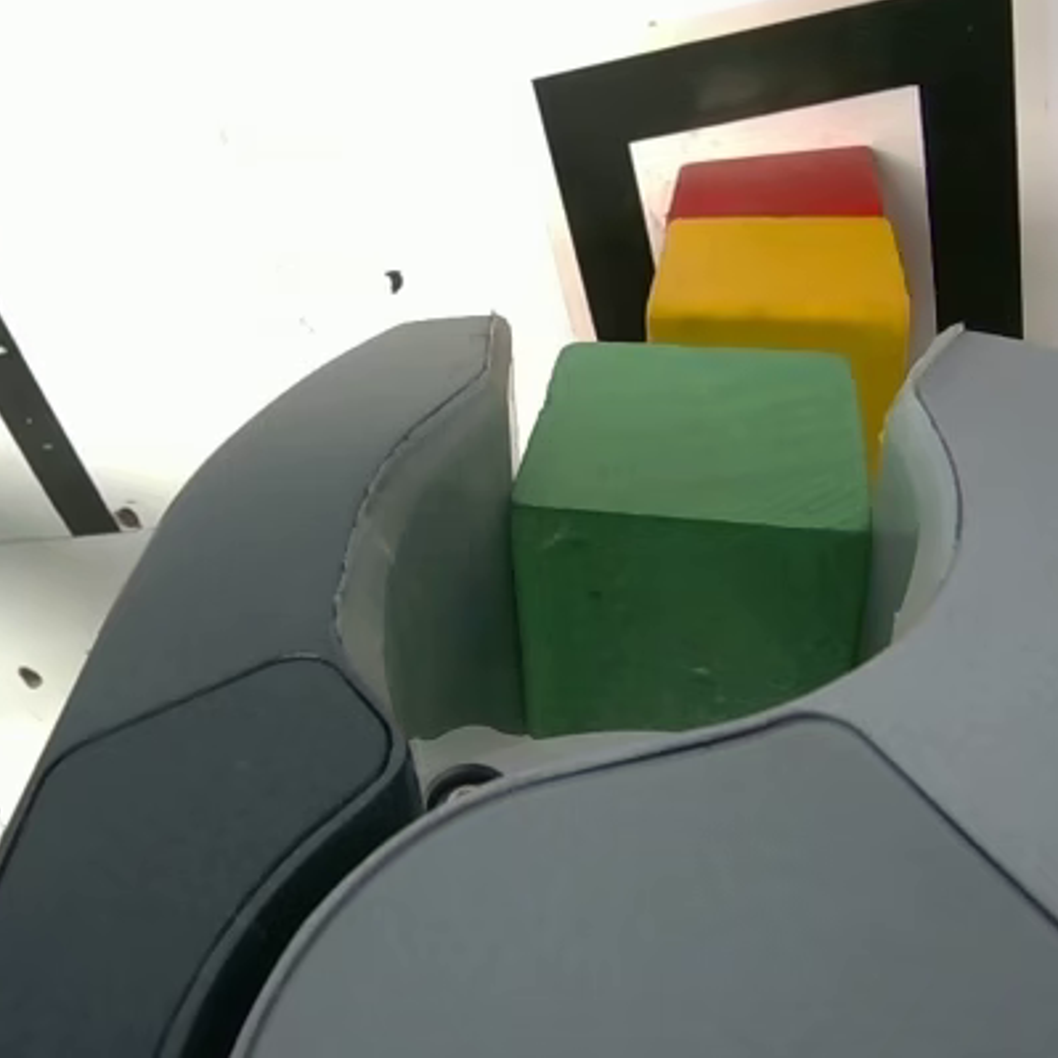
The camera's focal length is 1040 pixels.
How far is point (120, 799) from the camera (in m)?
0.07
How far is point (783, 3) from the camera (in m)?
0.21
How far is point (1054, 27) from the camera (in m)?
0.20
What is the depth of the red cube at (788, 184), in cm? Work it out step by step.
True size ≈ 4.1 cm
Edge pixels: (673, 190), (882, 180)
Size in the image = √((882 - 673)² + (190 - 180)²) = 209 px
Distance = focal length · true size / size in the image = 1040 · 4.1 / 209 = 20.4 cm
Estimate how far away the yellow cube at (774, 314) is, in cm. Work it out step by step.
True size ≈ 4.2 cm
Edge pixels: (653, 281), (906, 351)
Size in the image = √((906 - 653)² + (351 - 281)²) = 263 px
Distance = focal length · true size / size in the image = 1040 · 4.2 / 263 = 16.6 cm
